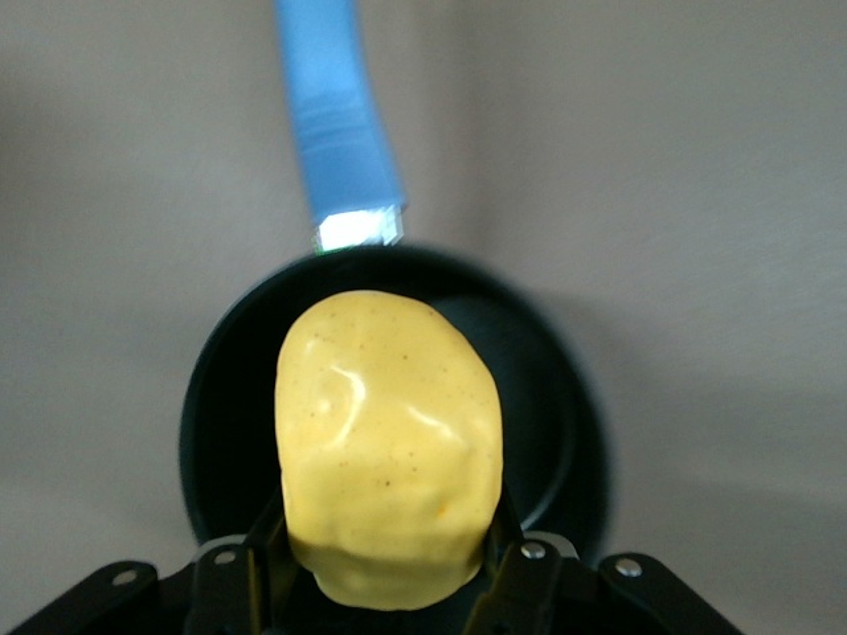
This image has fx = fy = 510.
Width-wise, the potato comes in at 5.6 centimetres.
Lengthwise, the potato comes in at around 8.6 centimetres.
